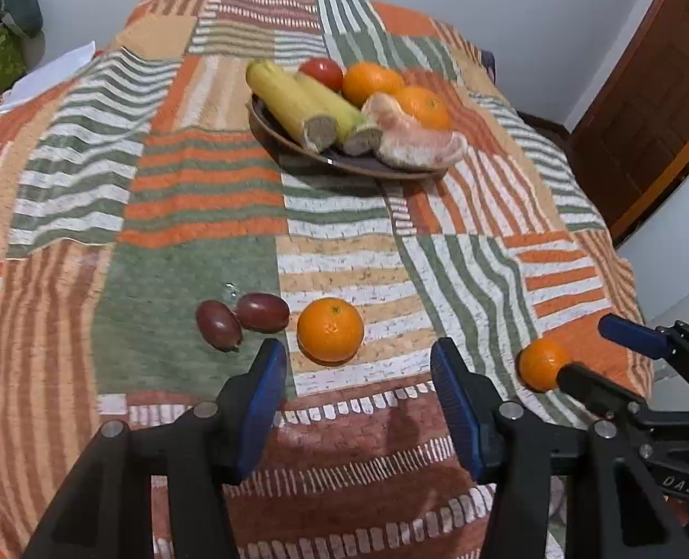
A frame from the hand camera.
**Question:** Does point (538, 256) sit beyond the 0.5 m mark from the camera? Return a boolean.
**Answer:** False

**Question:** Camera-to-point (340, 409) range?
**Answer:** 0.157 m.

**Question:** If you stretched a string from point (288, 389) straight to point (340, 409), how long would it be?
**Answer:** 0.028 m.

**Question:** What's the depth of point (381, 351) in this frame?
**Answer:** 0.182 m.

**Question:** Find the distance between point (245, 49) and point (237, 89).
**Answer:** 0.118 m.

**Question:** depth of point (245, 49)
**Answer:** 0.356 m.

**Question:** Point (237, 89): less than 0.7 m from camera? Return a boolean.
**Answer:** True

